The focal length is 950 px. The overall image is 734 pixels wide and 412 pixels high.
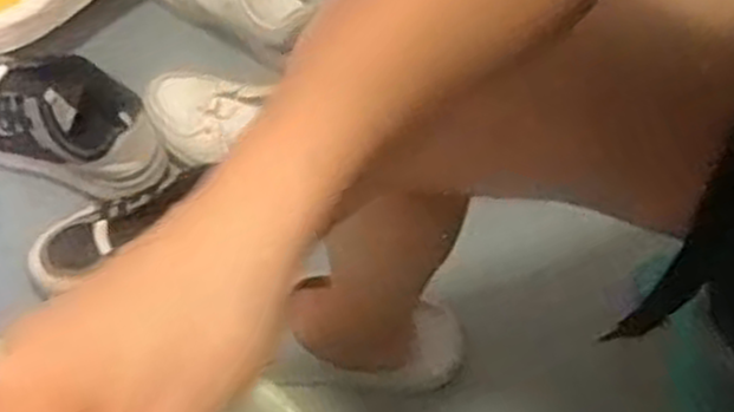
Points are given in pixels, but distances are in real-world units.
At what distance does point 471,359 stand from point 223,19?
40.8 centimetres

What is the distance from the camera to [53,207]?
2.925 ft

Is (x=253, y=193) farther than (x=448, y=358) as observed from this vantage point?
No

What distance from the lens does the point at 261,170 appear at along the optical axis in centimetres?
27.5

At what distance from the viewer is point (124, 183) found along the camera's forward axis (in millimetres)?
846

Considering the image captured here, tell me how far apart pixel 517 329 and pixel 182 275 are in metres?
0.62

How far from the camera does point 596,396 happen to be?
32.68 inches

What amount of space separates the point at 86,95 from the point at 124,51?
15.2 centimetres

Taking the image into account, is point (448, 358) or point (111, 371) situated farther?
point (448, 358)

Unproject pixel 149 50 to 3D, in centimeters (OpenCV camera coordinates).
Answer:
(-23.1, -16.5, 98.9)

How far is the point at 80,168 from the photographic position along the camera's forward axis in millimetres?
825

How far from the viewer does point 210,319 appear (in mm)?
259

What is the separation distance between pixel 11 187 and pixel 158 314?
688 mm

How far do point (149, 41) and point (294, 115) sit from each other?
0.75m

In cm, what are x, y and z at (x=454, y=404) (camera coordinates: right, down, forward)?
(7.5, 17.3, 82.6)

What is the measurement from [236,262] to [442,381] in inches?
23.29

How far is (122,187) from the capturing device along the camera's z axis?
847mm

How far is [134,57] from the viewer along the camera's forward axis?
38.71 inches

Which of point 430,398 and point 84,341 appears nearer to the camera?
point 84,341

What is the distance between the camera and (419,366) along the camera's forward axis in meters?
0.83

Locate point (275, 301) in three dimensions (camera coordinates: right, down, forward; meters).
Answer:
(-0.026, 0.027, 0.266)
